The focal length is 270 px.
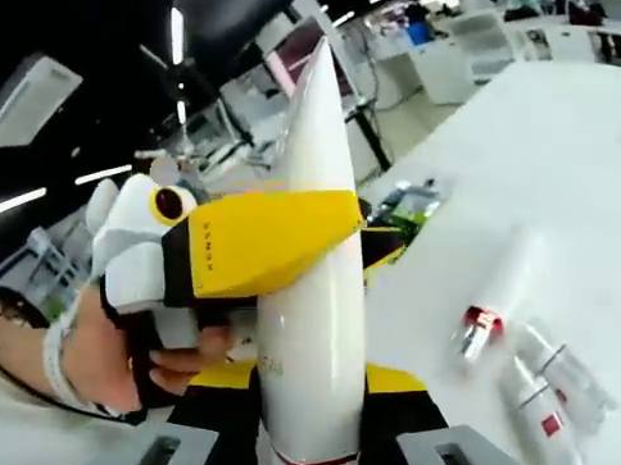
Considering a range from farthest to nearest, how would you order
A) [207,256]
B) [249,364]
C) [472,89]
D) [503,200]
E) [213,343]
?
[472,89], [503,200], [213,343], [249,364], [207,256]

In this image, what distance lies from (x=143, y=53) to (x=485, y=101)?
1.436 meters

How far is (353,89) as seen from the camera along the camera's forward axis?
21.35 inches

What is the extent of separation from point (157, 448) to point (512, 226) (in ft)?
1.210

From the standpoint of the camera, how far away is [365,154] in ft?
6.848

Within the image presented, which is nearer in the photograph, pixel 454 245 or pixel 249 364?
pixel 249 364

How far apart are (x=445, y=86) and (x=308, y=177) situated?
9.446 ft

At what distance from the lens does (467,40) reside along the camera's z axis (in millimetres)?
1286

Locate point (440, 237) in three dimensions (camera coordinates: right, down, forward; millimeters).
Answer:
(171, 6, 328)

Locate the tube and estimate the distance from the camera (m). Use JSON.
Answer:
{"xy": [316, 304], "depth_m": 0.077}

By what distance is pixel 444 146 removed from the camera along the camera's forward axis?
1.604ft

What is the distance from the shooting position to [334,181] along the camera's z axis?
8.0cm

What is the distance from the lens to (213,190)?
1595mm

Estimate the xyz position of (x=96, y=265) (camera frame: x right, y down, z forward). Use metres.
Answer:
(-0.129, 0.019, 0.126)

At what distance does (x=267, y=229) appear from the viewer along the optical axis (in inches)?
2.78

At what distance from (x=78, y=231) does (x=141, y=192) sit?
175.60 inches

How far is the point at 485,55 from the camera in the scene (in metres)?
1.249

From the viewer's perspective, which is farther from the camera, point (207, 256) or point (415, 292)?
point (415, 292)

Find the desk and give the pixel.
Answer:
[592,174]

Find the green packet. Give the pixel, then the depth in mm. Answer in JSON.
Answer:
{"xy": [407, 203], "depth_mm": 418}
